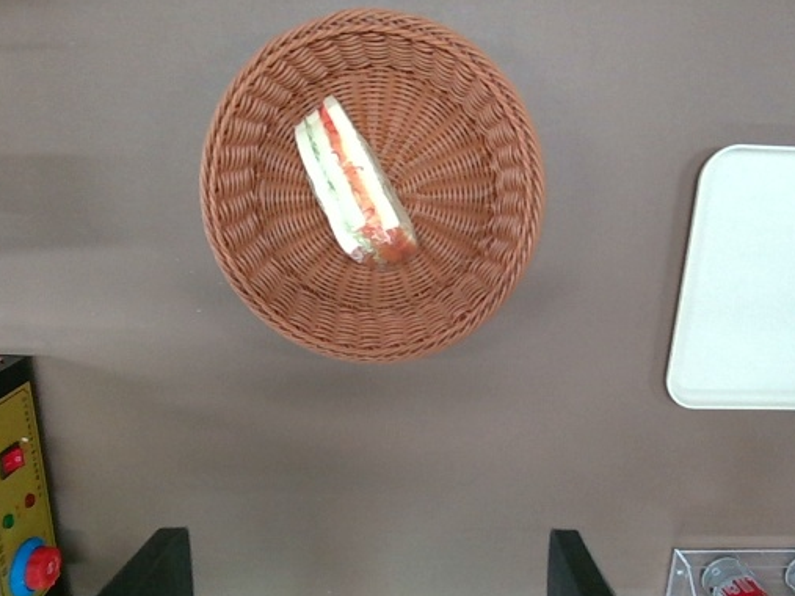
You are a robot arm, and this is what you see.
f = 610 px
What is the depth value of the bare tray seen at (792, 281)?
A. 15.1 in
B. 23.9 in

B

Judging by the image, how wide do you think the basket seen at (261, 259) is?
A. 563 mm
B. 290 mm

B

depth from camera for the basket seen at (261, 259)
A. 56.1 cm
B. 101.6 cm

A

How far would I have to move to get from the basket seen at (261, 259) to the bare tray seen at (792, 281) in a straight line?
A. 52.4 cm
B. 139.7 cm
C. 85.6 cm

A

